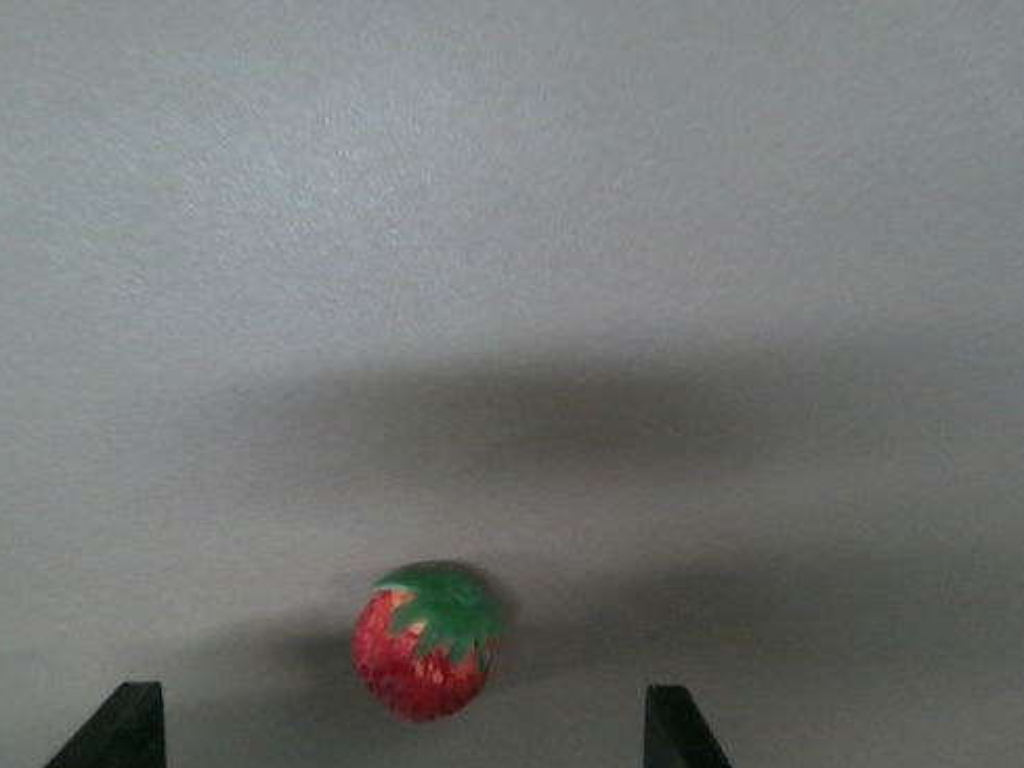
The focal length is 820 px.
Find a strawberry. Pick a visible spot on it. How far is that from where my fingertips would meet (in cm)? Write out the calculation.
Where the fingertips would meet: at (406, 702), depth ≈ 16.4 cm
Strawberry: at (424, 636), depth ≈ 17.2 cm
Forward = object depth − fingertip depth = 17.2 − 16.4 = 0.8 cm
Right of the fingertips ≈ 0.3 cm
Down from the fingertips ≈ -1.1 cm
Distance = √(forward² + right² + down²) = √(0.8² + 0.3² + (-1.1)²) = 1.4 cm
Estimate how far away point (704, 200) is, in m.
0.182
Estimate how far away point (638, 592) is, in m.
0.193
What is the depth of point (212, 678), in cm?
19.6
